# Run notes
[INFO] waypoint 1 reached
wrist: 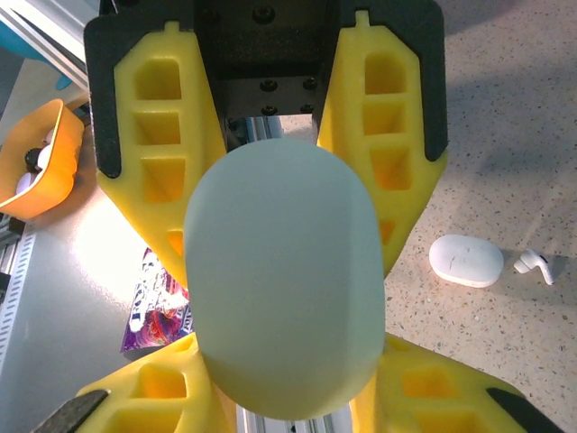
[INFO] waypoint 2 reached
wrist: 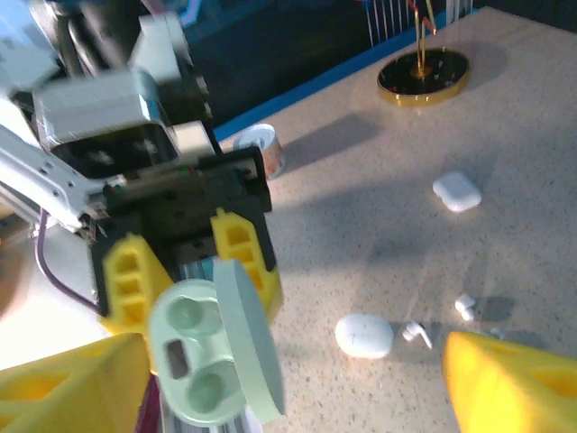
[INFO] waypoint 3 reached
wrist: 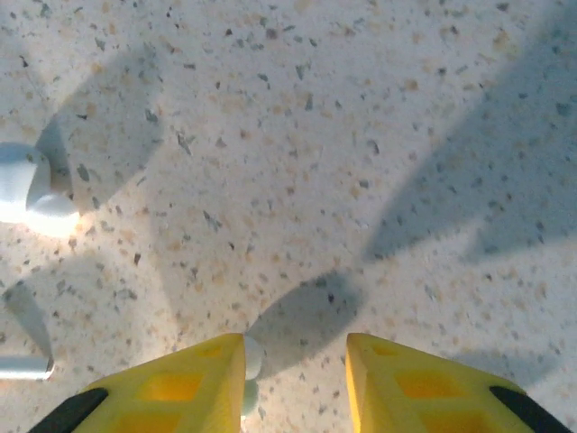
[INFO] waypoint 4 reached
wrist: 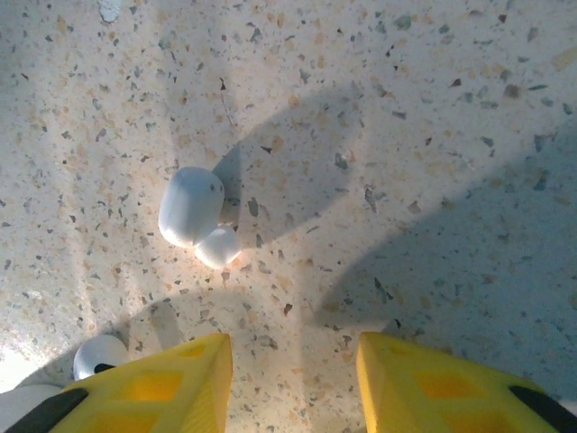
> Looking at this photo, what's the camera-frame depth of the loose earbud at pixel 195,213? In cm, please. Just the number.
8.8
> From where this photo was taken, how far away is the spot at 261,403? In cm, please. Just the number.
10.4
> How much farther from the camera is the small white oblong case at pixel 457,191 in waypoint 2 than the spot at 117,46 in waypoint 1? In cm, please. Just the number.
35.9
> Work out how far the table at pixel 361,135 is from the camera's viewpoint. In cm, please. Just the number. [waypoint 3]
9.9
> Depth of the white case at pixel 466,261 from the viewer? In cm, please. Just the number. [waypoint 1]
30.0
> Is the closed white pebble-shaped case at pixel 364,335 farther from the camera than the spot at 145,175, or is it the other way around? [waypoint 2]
closed white pebble-shaped case at pixel 364,335
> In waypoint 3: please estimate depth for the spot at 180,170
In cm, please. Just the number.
10.2
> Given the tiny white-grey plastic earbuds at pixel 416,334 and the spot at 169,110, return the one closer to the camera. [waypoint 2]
spot at 169,110
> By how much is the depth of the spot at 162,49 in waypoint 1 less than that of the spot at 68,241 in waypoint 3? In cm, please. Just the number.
2.3
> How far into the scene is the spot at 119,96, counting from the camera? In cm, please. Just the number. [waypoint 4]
10.5
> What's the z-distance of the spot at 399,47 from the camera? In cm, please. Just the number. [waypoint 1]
8.7
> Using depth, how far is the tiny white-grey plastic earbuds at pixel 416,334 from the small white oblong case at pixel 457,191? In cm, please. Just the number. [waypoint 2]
19.0
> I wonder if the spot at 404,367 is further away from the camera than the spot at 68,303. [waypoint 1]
no
